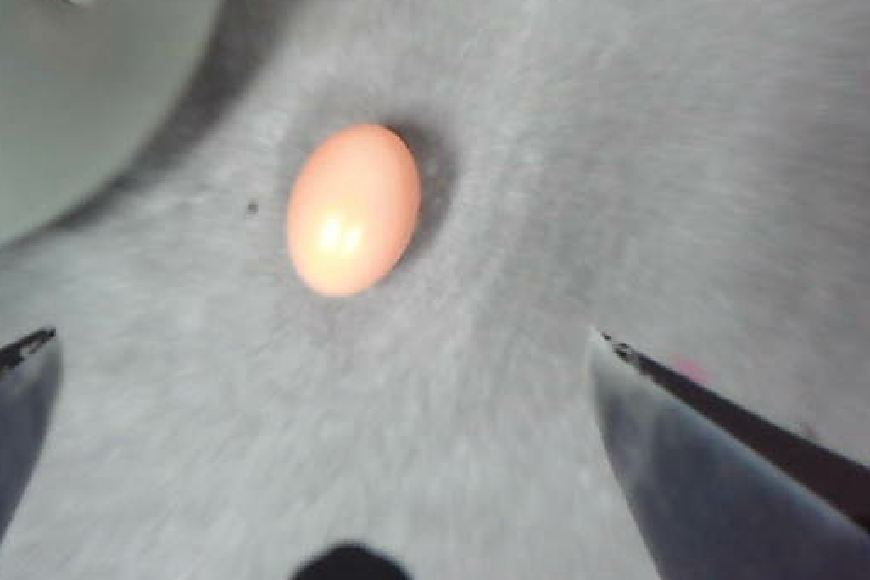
> If the hand sits mid-frame, which side of it, left or right, has less room to spare because of the pale green pot at (x=7, y=87)?
left
> If the pale green pot at (x=7, y=87) were slid straight up to the top edge of the photo, would it still be in the left half?
yes
